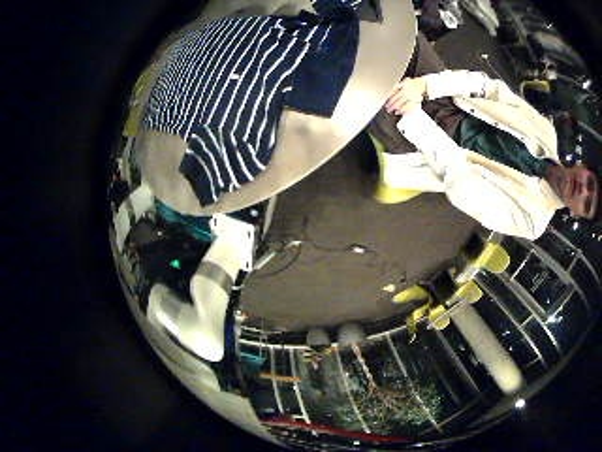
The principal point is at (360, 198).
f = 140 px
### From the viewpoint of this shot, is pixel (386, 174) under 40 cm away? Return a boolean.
False

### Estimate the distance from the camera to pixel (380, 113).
Approximately 39.5 cm.

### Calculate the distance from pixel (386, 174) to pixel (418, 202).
Approximately 89.7 cm.

